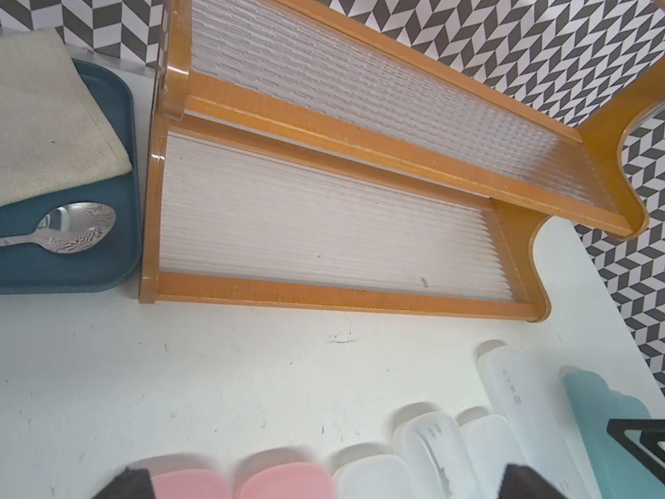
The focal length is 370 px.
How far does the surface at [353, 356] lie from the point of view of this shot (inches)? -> 14.0 in
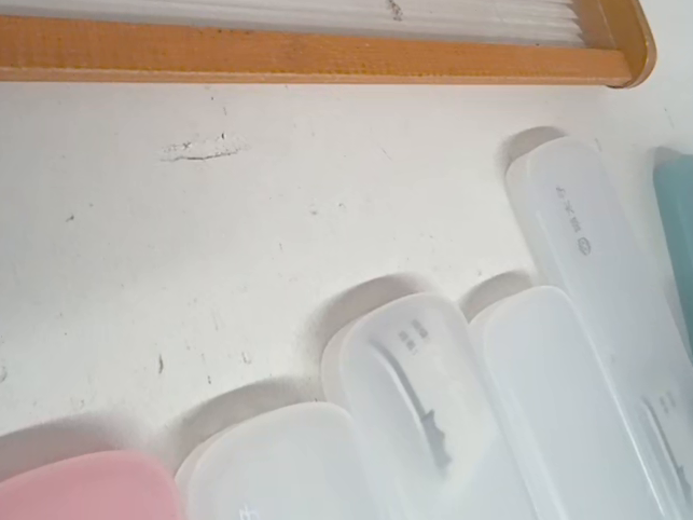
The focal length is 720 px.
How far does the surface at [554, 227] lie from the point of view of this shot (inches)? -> 16.0 in
